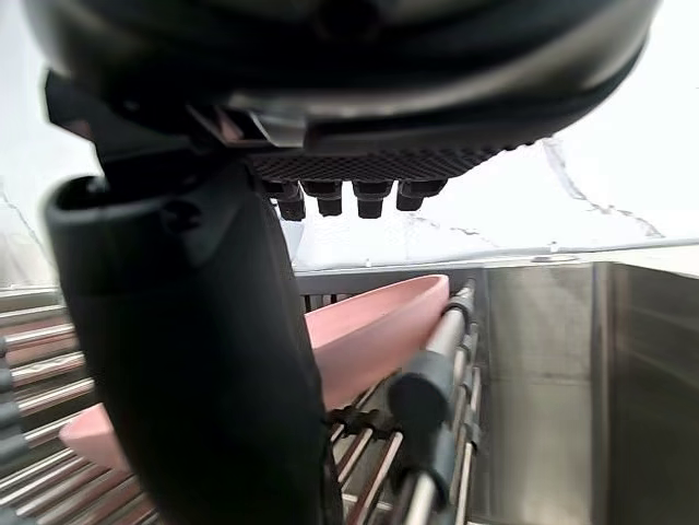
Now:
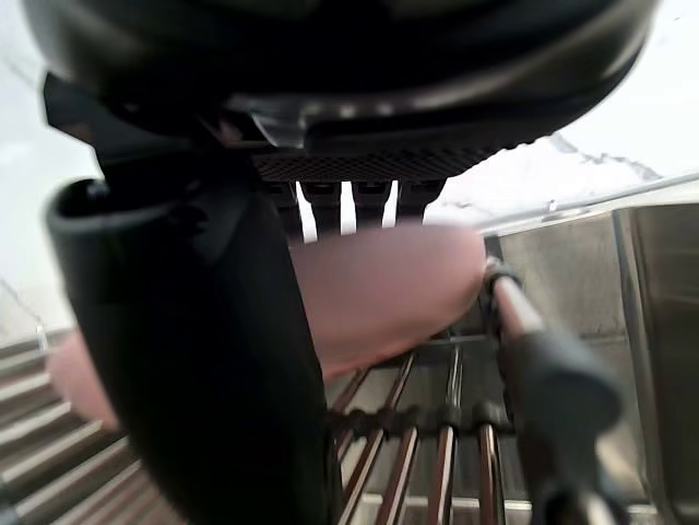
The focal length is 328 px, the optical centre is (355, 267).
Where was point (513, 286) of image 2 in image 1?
[460, 315]
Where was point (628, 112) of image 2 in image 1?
[642, 169]
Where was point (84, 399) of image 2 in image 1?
hidden
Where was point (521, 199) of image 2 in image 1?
[525, 236]
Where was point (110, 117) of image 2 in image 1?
on the gripper
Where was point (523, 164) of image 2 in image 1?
[533, 203]
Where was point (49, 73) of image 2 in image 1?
on the gripper
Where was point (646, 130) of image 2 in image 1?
[656, 189]
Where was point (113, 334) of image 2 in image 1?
on the gripper
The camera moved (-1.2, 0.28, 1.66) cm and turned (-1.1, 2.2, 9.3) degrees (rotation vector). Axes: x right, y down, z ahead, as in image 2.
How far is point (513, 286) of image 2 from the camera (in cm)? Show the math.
Same point in image 1: (460, 315)
Lens distortion: small
Corrected for the turn = (460, 315) rotated by (1.1, -2.2, -9.3) degrees = (452, 292)
Disparity in x = 452 - 513 = -61 px
Pixels from centre = 452 - 355 = 97 px
Depth = (focal length × move right - pixels from centre × move ahead) / disparity = (328 × (-1.2) - 97 × 1.66) / (-61) = (-393.6 - 161.02) / (-61) = -554.62 / (-61) = 9.1 cm
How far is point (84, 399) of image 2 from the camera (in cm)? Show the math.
Same point in image 1: hidden, so can't triangulate
Estimated depth ≈ 11.3 cm
